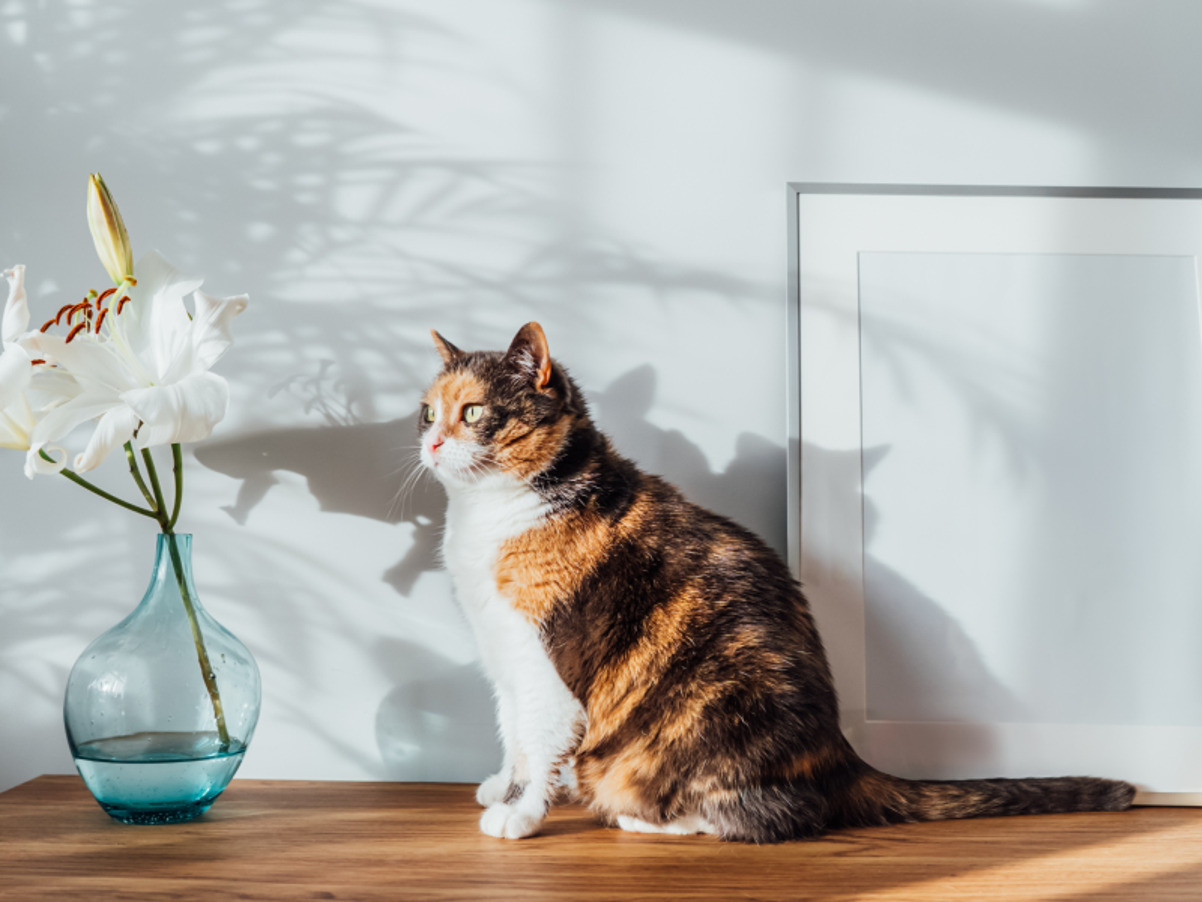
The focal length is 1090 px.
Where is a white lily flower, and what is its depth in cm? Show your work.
Pixel: (143, 364)
Edges: (35, 448), (245, 295)
Size in the image = √((245 − 35)² + (448 − 295)²) = 260 px
True size ≈ 16.4 cm
Depth = focal length × true size / size in the image = 1090 × 16.4 / 260 = 68.8 cm
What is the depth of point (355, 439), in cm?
83.6
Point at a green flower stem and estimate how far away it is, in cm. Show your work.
Pixel: (187, 593)
Edges: (147, 448), (226, 749)
Size in the image = √((226 − 147)² + (749 − 448)²) = 311 px
True size ≈ 20.3 cm
Depth = focal length × true size / size in the image = 1090 × 20.3 / 311 = 71.1 cm
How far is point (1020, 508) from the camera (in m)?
0.806
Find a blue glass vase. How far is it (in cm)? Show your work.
Pixel: (163, 701)
Edges: (144, 821), (187, 535)
Size in the image = √((187 − 144)² + (821 − 535)²) = 289 px
True size ≈ 18.6 cm
Depth = focal length × true size / size in the image = 1090 × 18.6 / 289 = 70.2 cm
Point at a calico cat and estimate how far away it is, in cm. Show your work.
Pixel: (648, 636)
Edges: (419, 426), (888, 823)
Size in the image = √((888 − 419)² + (823 − 426)²) = 614 px
True size ≈ 39.3 cm
Depth = focal length × true size / size in the image = 1090 × 39.3 / 614 = 69.8 cm
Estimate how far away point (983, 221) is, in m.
0.822
